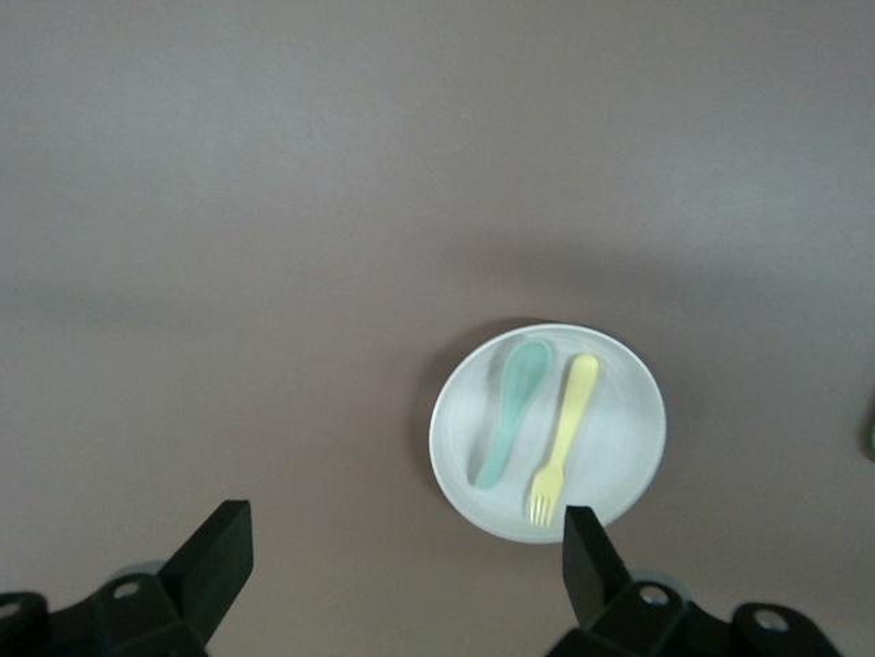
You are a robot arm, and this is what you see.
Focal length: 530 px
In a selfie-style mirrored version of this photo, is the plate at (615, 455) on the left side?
Yes

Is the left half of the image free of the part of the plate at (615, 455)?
Yes

